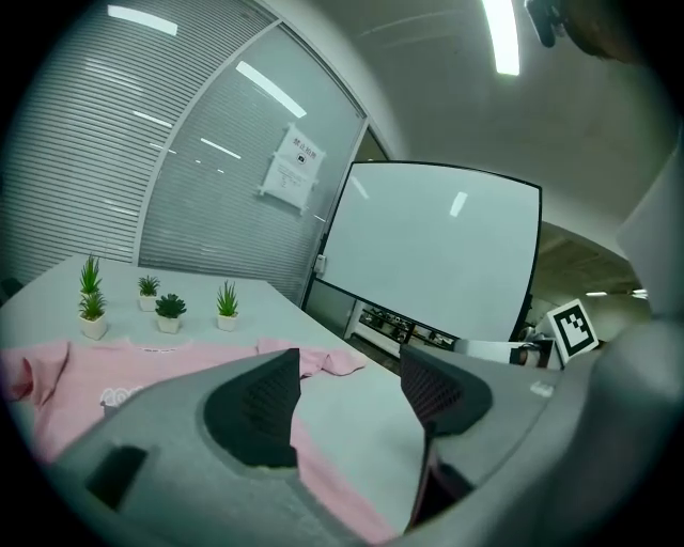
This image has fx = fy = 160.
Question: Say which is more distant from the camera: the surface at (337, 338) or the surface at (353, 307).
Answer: The surface at (353, 307)

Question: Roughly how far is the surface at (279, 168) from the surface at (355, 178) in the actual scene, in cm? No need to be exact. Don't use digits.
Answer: Fifty centimetres

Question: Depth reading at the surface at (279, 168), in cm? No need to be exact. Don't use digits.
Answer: Eighty-one centimetres

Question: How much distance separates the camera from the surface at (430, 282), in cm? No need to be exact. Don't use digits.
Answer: Seventy-five centimetres

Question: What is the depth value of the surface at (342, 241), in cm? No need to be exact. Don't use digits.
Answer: One hundred two centimetres

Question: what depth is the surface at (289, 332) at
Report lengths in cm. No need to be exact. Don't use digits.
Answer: Forty-eight centimetres

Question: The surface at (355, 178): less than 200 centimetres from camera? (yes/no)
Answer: Yes

